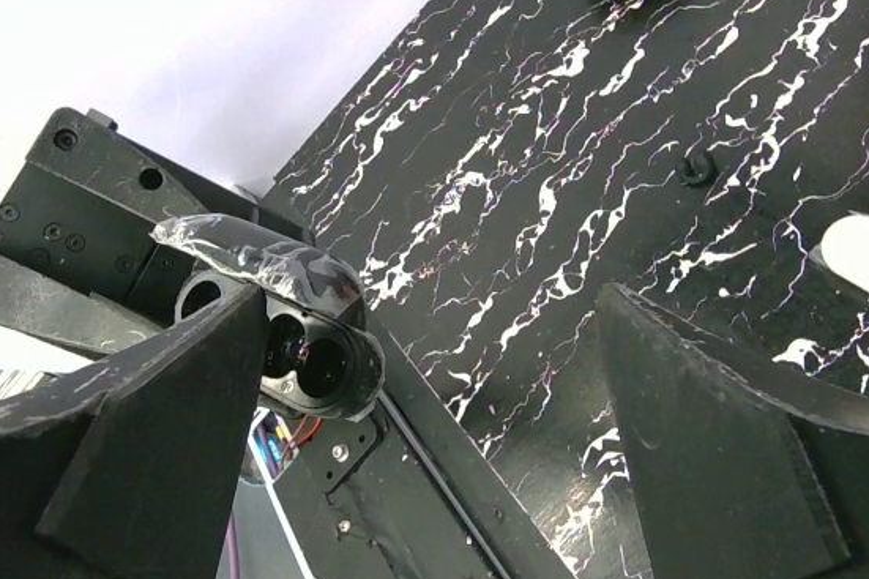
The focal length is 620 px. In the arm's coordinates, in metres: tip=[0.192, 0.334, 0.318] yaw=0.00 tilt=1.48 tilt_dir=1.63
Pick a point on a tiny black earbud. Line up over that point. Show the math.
Tiny black earbud: pixel (696, 171)
Where the gripper would land: (710, 490)
Gap right in the image ≈ 0.044 m, after correcting for the viewing angle (in raw pixels, the point is left of the landing spot)
Gap up in the image ≈ 0.211 m
Image right, in the arm's axes = (cos(yaw), sin(yaw)) = (cos(0.00), sin(0.00)) = (1.000, 0.000)
Image up, in the arm's axes = (-sin(yaw), cos(yaw)) = (0.000, 1.000)
Move = gap right · image right + gap up · image up = 0.044 · (1.000, 0.000) + 0.211 · (0.000, 1.000) = (0.044, 0.211) m
Target = tip + move = (0.192, 0.334) + (0.044, 0.211) = (0.236, 0.545) m
Length of the move = √(0.044² + 0.211²) = 0.216 m
Lined up before moving (within 0.02 m)? 0.216 ≥ 0.02, so no
